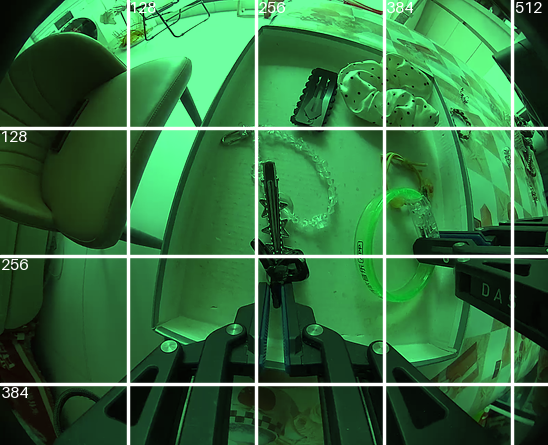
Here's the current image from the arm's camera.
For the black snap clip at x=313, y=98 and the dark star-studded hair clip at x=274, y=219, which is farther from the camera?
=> Probably the black snap clip.
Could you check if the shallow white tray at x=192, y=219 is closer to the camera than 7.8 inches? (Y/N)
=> Y
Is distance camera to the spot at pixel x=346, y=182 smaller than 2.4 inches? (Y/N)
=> N
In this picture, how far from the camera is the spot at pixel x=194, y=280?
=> Approximately 5.2 inches.
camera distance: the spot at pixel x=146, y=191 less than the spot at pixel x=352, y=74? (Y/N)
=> N
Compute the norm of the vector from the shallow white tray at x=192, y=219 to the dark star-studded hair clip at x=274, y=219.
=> Just about 2.1 inches.
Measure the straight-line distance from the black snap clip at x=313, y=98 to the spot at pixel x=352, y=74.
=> Around 1.7 inches, point to point.
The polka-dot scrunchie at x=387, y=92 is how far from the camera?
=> 5.3 inches, roughly.
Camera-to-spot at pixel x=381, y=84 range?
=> 5.6 inches.
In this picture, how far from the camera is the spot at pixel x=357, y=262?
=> The depth is 5.0 inches.
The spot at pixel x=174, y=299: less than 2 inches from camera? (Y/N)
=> N
